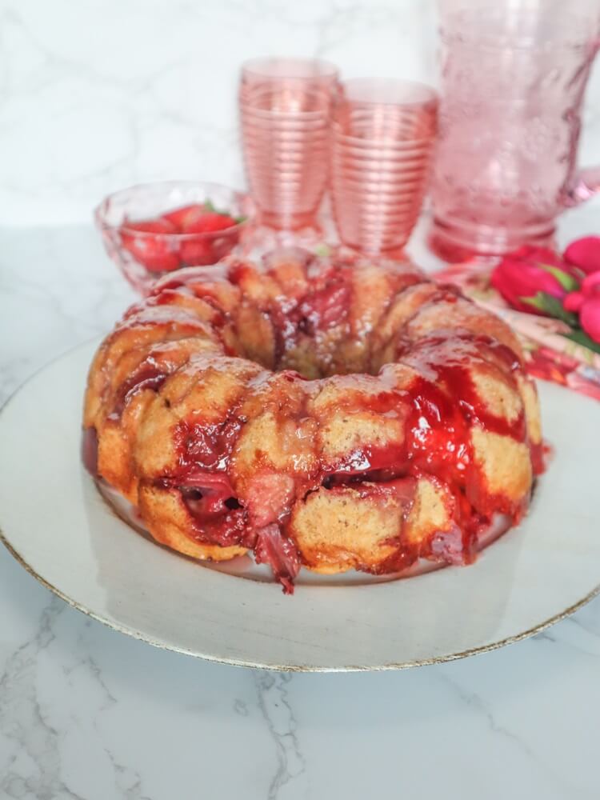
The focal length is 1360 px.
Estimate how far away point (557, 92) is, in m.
1.04
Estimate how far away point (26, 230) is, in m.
1.14
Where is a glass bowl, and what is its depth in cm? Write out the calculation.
Position in the image: (171, 227)
Opposite edges: (102, 238), (253, 211)
Apparent size = sqrt((253 - 102)^2 + (238 - 211)^2) = 153 px
Real size: about 11.2 cm
Depth = focal length * real size / apparent size = 1360 * 11.2 / 153 = 99.6 cm
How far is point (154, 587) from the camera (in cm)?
68.0
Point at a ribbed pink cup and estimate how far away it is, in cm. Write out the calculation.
Position in the image: (380, 160)
Opposite edges: (370, 253), (390, 80)
Apparent size = sqrt((390 - 370)^2 + (253 - 80)^2) = 174 px
Real size: about 13.3 cm
Depth = focal length * real size / apparent size = 1360 * 13.3 / 174 = 104.0 cm
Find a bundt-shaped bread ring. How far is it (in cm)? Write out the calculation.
Position in the image: (314, 416)
Opposite edges: (86, 397), (541, 435)
Apparent size = sqrt((541 - 86)^2 + (435 - 397)^2) = 457 px
Real size: about 24.0 cm
Depth = focal length * real size / apparent size = 1360 * 24.0 / 457 = 71.4 cm
